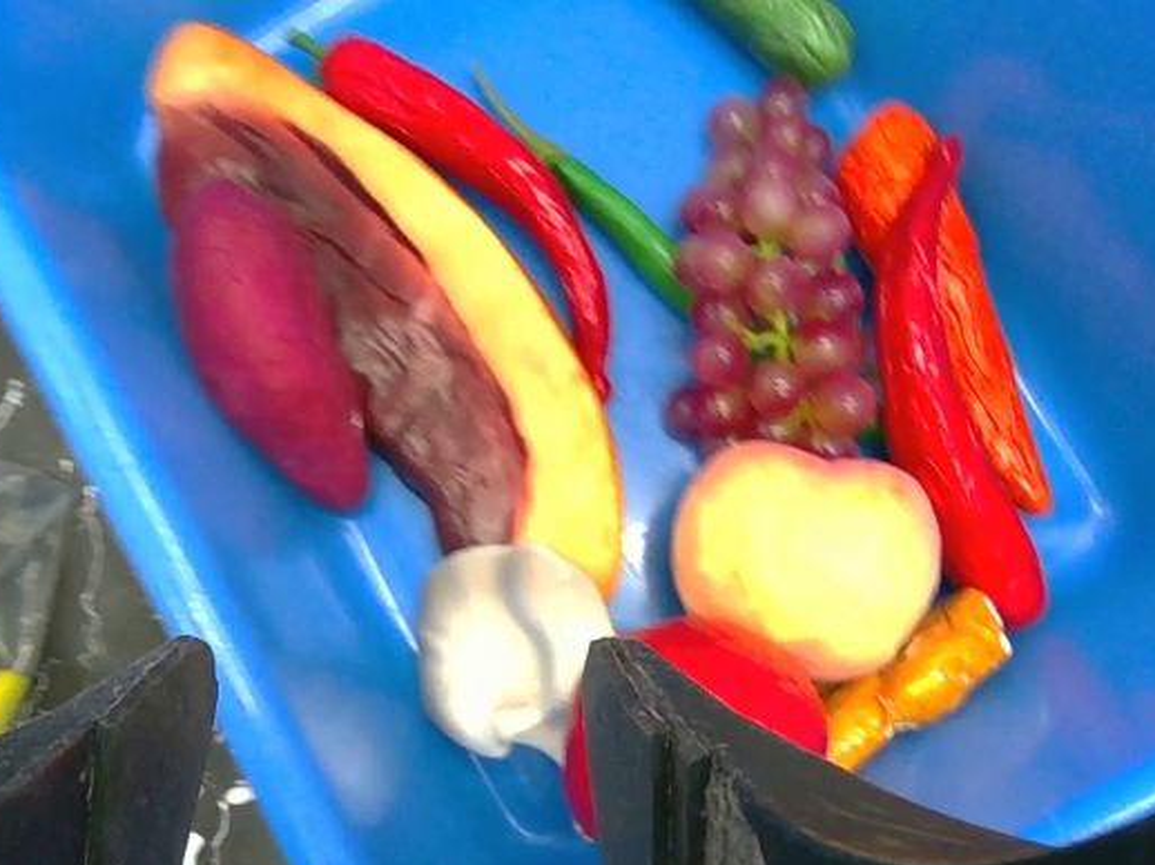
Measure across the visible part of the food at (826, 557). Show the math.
Actual size ≈ 7.7 cm
Opposite edges: (690, 486), (925, 610)
Size in pixels = √((925 − 690)² + (610 − 486)²) = 266 px
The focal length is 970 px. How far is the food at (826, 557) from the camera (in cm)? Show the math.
Distance = focal length × actual size / size in pixels = 970 × 7.7 / 266 = 28.1 cm
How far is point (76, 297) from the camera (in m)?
0.251
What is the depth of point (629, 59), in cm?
35.8
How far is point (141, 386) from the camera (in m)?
0.259
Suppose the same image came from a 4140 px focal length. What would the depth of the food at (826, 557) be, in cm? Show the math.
Distance = focal length × actual size / size in pixels = 4140 × 7.7 / 266 = 119.8 cm
